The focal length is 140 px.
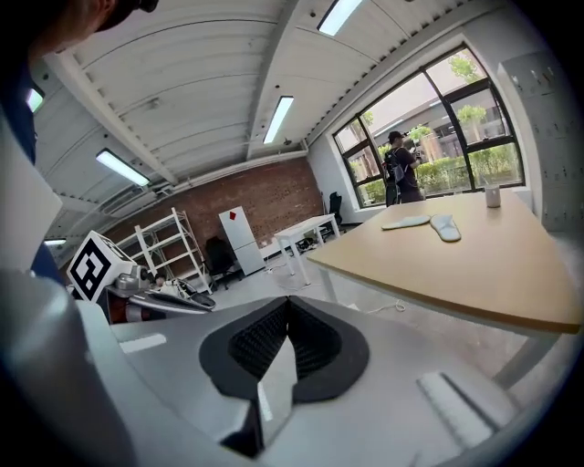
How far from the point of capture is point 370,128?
2.227m

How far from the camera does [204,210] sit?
9.608 ft

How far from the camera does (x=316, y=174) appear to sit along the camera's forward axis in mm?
3906

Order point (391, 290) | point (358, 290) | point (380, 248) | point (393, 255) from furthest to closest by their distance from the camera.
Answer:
point (358, 290)
point (380, 248)
point (393, 255)
point (391, 290)

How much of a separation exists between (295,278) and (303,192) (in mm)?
2603

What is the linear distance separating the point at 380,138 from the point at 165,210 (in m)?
4.951

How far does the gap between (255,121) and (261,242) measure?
8.560 ft

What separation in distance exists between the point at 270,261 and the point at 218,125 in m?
2.898

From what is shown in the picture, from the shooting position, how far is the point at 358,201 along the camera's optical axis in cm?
325.6

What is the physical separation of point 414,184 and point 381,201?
4.901ft

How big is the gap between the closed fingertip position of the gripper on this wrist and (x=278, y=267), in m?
2.603

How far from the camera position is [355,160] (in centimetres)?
287.3

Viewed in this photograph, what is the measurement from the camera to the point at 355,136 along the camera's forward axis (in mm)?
2587

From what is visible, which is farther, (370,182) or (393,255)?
(370,182)

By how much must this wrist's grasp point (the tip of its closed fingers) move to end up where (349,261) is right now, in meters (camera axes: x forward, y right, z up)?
(0.410, 0.240, -0.079)

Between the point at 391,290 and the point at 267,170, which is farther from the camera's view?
the point at 267,170

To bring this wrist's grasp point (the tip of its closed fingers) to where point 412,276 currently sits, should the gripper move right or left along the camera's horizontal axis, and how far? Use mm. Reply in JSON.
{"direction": "right", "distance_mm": 328}

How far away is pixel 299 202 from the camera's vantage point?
382.0 cm

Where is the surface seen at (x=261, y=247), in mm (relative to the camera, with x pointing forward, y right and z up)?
(3437, -744, -496)

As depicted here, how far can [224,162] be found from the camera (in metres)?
3.019

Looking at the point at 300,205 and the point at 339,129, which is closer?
the point at 339,129

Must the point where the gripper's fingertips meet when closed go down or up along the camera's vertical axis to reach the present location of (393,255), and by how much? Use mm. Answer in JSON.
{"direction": "down", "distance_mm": 44}

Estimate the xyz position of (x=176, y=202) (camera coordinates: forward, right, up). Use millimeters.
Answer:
(2678, -2691, 595)

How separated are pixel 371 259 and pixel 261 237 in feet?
10.371

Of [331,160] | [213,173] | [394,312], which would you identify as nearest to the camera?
[394,312]

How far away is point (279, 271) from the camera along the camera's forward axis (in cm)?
242.0

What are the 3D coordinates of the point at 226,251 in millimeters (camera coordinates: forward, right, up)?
(2730, -1347, -489)
